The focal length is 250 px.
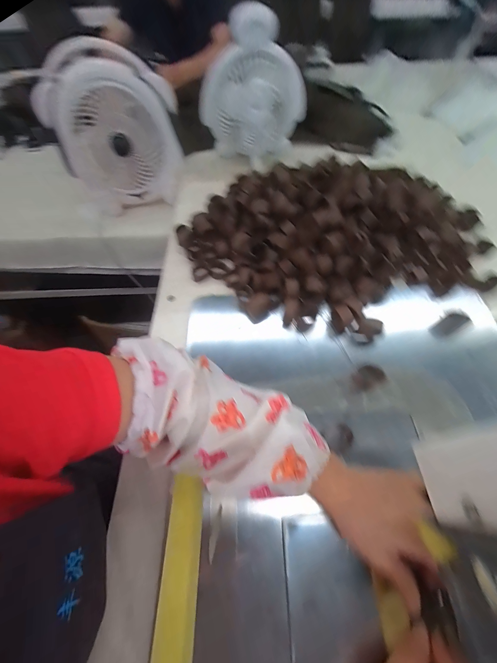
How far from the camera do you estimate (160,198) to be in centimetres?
61.2

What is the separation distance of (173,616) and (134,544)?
69mm

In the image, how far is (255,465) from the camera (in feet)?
0.723

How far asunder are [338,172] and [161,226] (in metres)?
0.391

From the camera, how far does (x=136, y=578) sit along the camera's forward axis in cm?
23.9

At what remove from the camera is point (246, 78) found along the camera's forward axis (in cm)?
59.3

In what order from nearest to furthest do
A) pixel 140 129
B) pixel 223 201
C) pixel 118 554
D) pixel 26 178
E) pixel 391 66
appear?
pixel 118 554 → pixel 223 201 → pixel 140 129 → pixel 26 178 → pixel 391 66

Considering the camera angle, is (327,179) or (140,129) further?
(140,129)

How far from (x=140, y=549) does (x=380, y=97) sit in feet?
5.393

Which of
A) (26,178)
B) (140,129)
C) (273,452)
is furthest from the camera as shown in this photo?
(26,178)

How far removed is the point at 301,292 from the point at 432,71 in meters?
1.581

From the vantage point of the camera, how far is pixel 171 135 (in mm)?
640

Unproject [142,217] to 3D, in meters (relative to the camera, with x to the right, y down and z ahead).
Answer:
(-0.268, -0.288, 0.630)

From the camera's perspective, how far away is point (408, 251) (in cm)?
45.1

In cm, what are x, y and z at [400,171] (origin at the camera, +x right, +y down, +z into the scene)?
(35.2, -37.0, 57.6)

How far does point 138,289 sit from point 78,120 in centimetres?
41.0

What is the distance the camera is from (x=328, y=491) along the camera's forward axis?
0.731 ft

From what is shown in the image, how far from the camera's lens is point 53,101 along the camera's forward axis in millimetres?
462

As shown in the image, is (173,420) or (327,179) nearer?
(173,420)

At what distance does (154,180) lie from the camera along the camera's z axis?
58.4 centimetres

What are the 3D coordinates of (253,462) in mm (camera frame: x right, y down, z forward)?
(4, 117, 222)

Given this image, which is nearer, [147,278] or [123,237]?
[123,237]

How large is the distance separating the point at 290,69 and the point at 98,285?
29.35 inches
